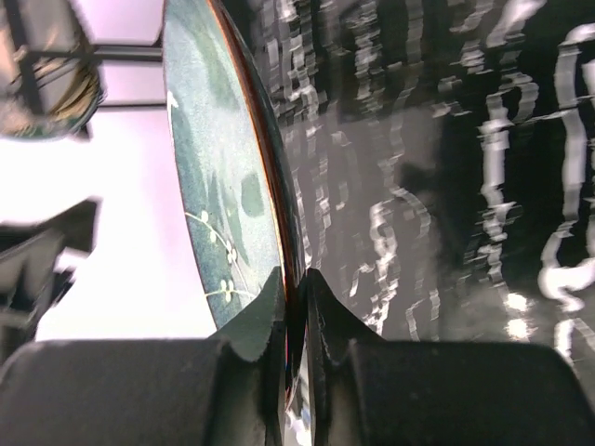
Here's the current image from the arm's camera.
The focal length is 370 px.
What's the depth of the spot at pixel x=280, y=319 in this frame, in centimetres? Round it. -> Looking through the camera, the spot at pixel x=280, y=319 is about 9cm away.
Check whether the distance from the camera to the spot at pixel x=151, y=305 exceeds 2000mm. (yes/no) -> no
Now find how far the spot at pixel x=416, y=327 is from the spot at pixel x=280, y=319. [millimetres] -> The spot at pixel x=416, y=327 lies at a distance from the spot at pixel x=280, y=319 of about 178mm.
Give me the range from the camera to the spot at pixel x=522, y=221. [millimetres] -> From where the picture was taken, the spot at pixel x=522, y=221 is about 159mm away.
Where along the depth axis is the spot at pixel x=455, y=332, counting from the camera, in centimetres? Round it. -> Seen from the camera, the spot at pixel x=455, y=332 lies at a depth of 21cm.
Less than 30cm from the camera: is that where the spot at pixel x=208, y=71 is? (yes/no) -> yes
